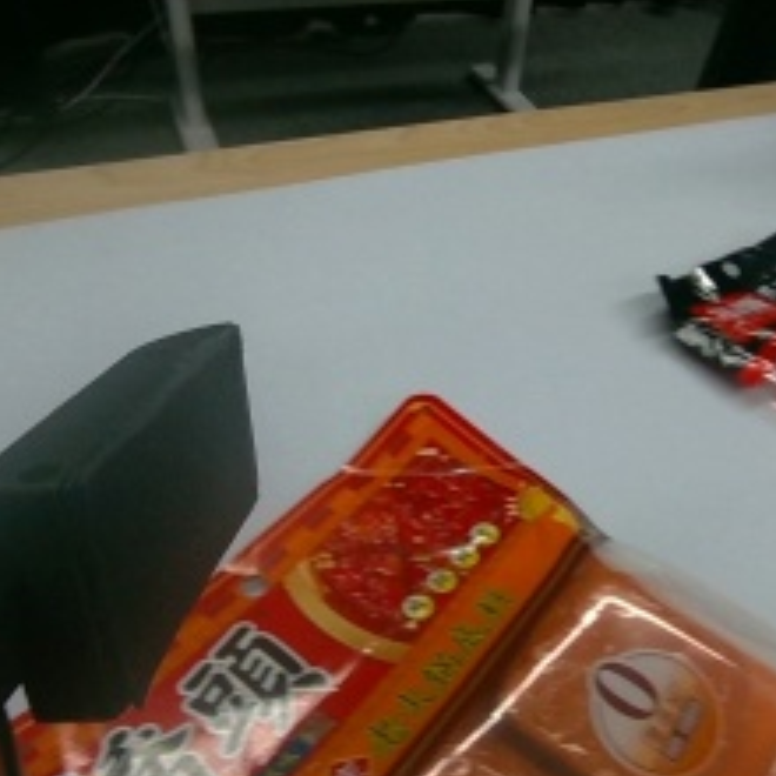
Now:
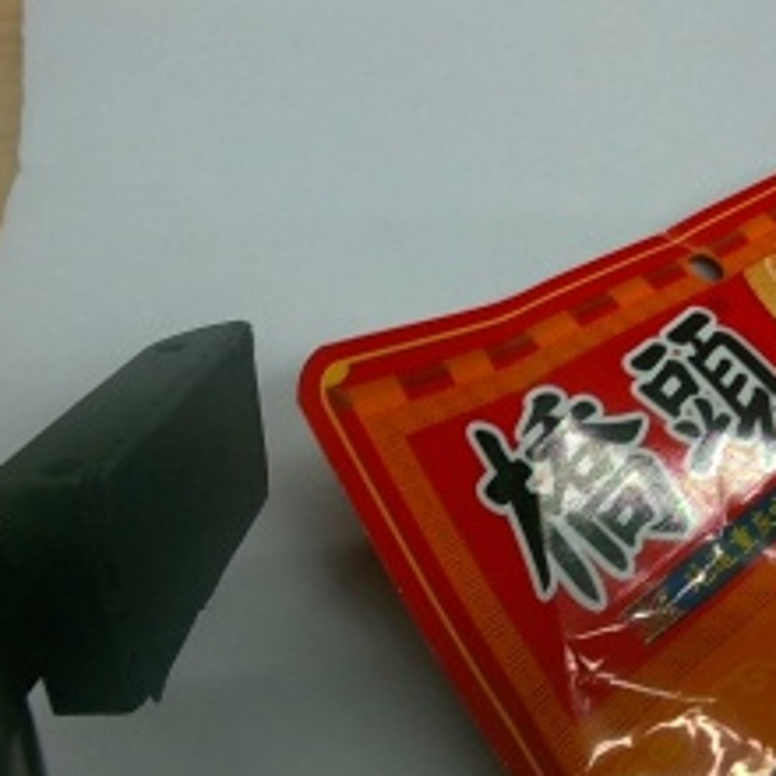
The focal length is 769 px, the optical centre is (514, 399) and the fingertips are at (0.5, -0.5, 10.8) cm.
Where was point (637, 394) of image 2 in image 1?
[186, 709]
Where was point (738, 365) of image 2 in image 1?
[267, 659]
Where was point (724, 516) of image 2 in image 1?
out of view
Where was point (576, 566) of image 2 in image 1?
out of view
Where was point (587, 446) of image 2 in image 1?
[147, 761]
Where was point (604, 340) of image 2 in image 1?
[165, 675]
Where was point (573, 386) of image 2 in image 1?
[138, 719]
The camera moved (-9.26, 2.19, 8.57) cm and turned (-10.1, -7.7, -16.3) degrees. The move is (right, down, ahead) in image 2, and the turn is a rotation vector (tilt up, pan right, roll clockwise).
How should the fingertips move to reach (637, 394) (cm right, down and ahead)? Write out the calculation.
Match in image 1: (186, 709)
Lens distortion: small
Without the rotation = (186, 709) rotated by (10.1, 7.7, 16.3) degrees = (264, 471)
Shift in x = 264 − 637 = -373 px
Pixels from centre = 264 − 514 = -250 px
Depth = (focal length × move right − pixels from centre × move ahead) / shift = (769 × (-9.26) − (-250) × 8.57) / (-373) = (-7120.94 − (-2142.5)) / (-373) = -4978.44 / (-373) = 13.3 cm
Right of the camera = (x − centre x) × depth / focal length = (637 − 514) × 13.3 / 769 = 2.1 cm
Down from the camera = (y − centre y) × depth / focal length = (394 − 399) × 13.3 / 769 = -0.1 cm
From the fingertips = (right, down, depth) − fingertips = (2.1, -0.1, 13.3) − (0.5, -0.5, 10.8) = (1.6, 0.4, 2.5) cm
Would the fingertips close on that exact spot? no
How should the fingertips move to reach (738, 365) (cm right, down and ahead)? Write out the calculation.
Match in image 1: (267, 659)
Lens distortion: small
Without the rotation = (267, 659) rotated by (10.1, 7.7, 16.3) degrees = (343, 451)
Shift in x = 343 − 738 = -395 px
Pixels from centre = 343 − 514 = -171 px
Depth = (focal length × move right − pixels from centre × move ahead) / shift = (769 × (-9.26) − (-171) × 8.57) / (-395) = (-7120.94 − (-1465.47)) / (-395) = -5655.47 / (-395) = 14.3 cm
Right of the camera = (x − centre x) × depth / focal length = (738 − 514) × 14.3 / 769 = 4.2 cm
Down from the camera = (y − centre y) × depth / focal length = (365 − 399) × 14.3 / 769 = -0.6 cm
From the fingertips = (right, down, depth) − fingertips = (4.2, -0.6, 14.3) − (0.5, -0.5, 10.8) = (3.7, -0.1, 3.5) cm
Would the fingertips close on that exact spot? no
